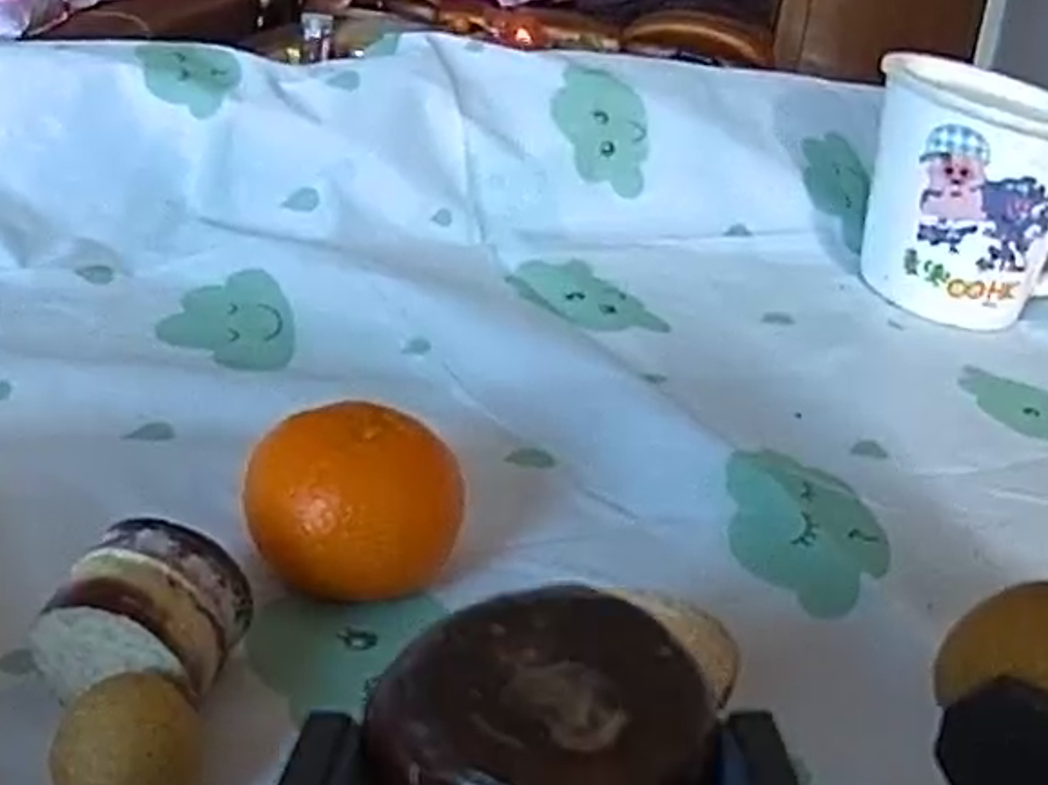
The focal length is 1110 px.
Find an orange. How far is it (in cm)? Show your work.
Position in the image: (354, 499)
Edges: (240, 502), (466, 502)
Span in pixels = 466 − 240 = 226 px
Actual span ≈ 4.8 cm
Distance = focal length × actual span / span in pixels = 1110 × 4.8 / 226 = 23.6 cm
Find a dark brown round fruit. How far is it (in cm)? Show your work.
Position in the image: (544, 740)
Edges: (363, 711), (713, 774)
Span in pixels = √((713 − 363)² + (774 − 711)²) = 356 px
Actual span ≈ 3.7 cm
Distance = focal length × actual span / span in pixels = 1110 × 3.7 / 356 = 11.5 cm
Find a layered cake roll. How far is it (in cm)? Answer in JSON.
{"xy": [145, 613], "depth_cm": 17.8}
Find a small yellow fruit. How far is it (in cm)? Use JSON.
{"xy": [127, 776], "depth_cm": 16.3}
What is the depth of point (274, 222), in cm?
40.4
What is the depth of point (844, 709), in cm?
22.2
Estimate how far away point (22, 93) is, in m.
0.38
